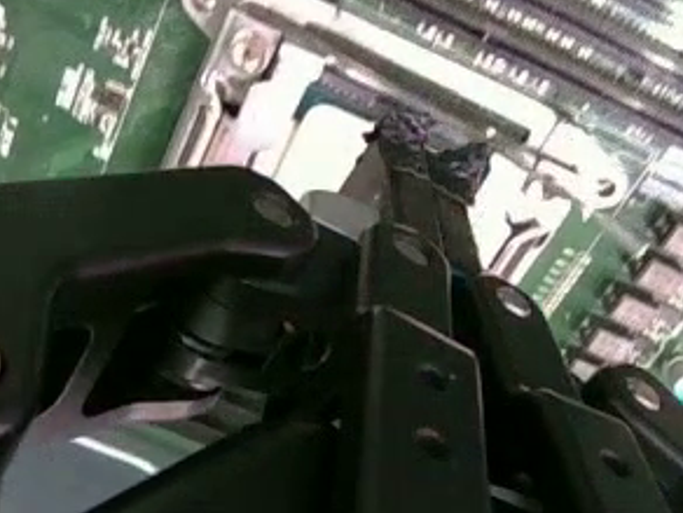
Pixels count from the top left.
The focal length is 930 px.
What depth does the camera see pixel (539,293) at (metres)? 0.218
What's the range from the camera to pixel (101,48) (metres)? 0.194
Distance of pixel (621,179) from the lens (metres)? 0.202
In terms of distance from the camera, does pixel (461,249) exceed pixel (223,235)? yes
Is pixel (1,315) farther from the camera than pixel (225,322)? no
